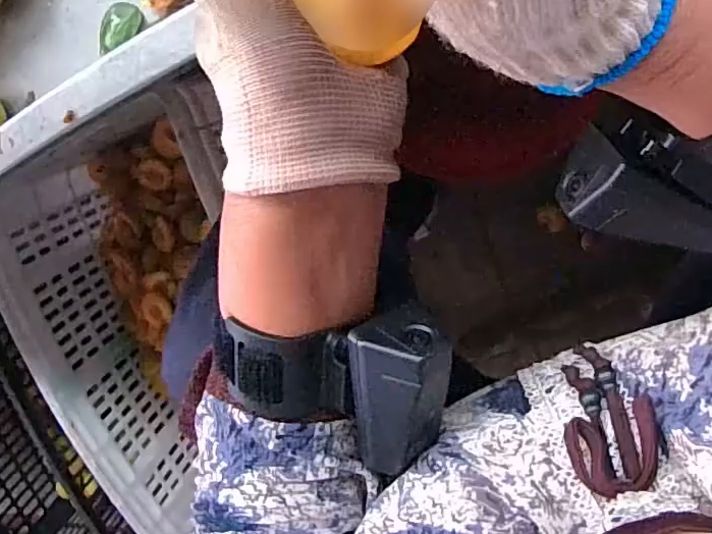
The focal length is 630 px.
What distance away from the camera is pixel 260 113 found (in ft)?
0.650

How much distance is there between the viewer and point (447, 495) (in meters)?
0.228

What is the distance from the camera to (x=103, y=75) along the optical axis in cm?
32.3

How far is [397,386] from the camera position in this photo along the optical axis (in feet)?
0.728

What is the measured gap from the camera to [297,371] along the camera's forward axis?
24.1cm

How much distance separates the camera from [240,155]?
8.11 inches

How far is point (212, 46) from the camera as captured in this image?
0.659ft

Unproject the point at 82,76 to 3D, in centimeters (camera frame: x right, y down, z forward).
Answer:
(-16.3, -9.8, 32.6)

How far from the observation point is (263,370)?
9.52 inches

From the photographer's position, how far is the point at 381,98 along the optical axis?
216 millimetres

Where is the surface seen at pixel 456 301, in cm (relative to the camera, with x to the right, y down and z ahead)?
(12.8, 4.5, 80.7)
